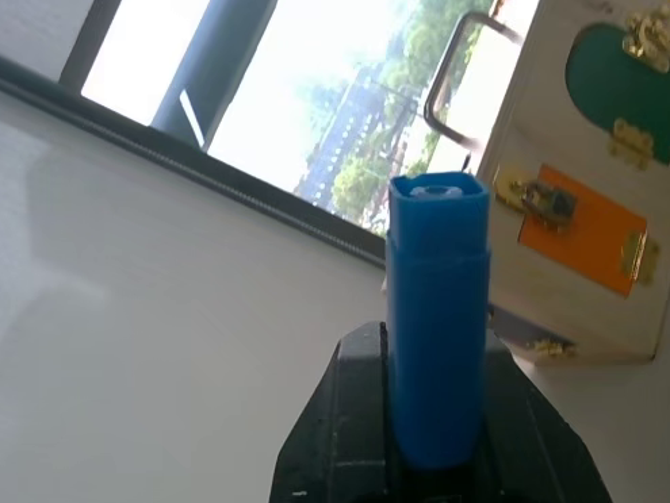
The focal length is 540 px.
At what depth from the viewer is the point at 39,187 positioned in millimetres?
546

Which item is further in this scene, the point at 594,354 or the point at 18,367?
the point at 18,367

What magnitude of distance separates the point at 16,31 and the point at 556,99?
19.80 inches

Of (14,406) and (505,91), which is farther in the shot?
(14,406)

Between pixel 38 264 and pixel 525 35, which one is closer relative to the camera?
pixel 525 35

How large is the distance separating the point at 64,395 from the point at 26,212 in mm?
186

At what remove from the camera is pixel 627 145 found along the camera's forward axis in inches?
12.04

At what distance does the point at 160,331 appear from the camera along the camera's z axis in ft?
1.82

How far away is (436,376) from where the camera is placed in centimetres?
6.1

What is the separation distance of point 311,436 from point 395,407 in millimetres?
11

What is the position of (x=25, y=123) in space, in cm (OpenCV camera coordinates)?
(-30.4, -12.5, 54.4)

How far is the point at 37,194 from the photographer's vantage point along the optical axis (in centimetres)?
54.5

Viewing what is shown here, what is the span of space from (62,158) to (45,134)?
0.096 ft

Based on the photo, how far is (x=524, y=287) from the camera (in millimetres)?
281

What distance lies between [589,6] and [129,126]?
1.437 ft

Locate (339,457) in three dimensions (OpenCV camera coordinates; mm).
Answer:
(0, 24, 60)

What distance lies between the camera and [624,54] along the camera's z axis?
1.025ft

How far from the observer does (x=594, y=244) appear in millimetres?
292

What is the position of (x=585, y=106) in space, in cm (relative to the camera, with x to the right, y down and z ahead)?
(14.4, -8.4, 30.2)

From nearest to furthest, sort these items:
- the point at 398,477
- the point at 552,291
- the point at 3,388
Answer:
1. the point at 398,477
2. the point at 552,291
3. the point at 3,388

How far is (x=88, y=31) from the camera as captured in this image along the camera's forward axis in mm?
544

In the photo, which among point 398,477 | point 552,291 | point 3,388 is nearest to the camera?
point 398,477

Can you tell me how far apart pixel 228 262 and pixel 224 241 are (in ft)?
0.08
